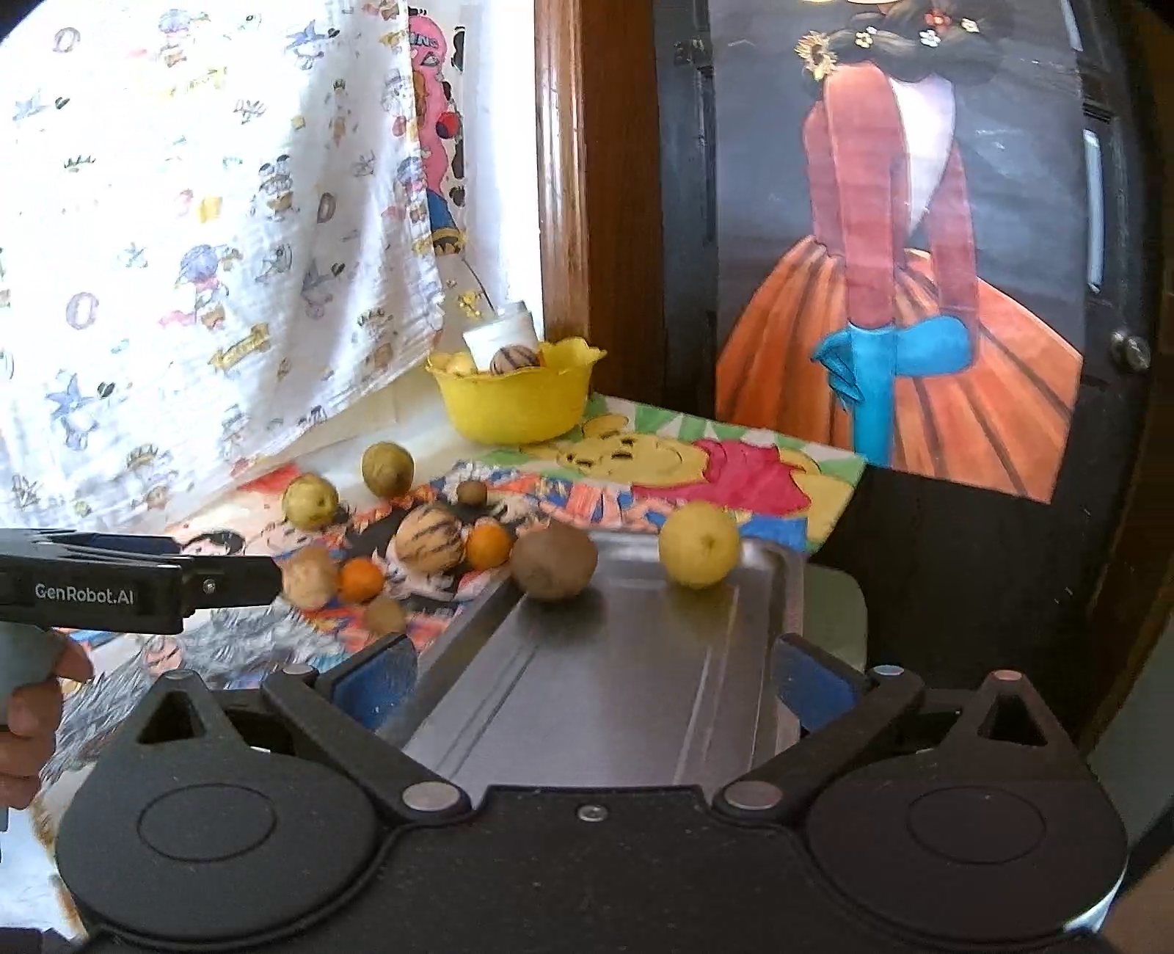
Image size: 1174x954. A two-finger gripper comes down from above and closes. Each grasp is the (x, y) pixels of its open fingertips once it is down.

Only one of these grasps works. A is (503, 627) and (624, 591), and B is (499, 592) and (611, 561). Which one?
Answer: B

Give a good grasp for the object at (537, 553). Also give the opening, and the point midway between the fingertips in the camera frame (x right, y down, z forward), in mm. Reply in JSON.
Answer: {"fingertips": [[497, 589], [612, 561]], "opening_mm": 81, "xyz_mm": [-24, 46, 358]}

